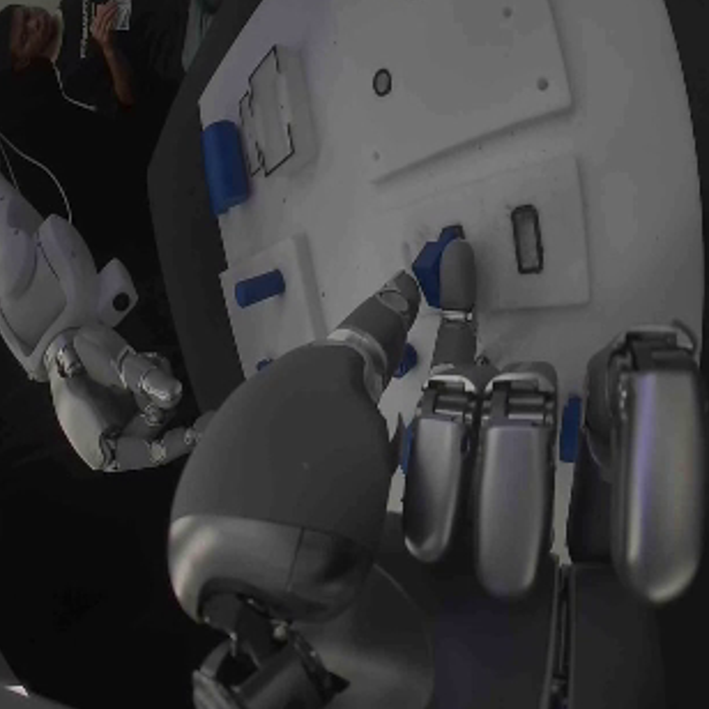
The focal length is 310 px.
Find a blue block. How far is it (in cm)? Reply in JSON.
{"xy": [226, 166], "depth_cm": 21.8}
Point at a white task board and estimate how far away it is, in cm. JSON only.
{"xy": [470, 56], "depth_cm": 11.0}
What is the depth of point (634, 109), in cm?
8.6
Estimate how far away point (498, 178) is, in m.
0.119
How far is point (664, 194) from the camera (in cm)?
8.8
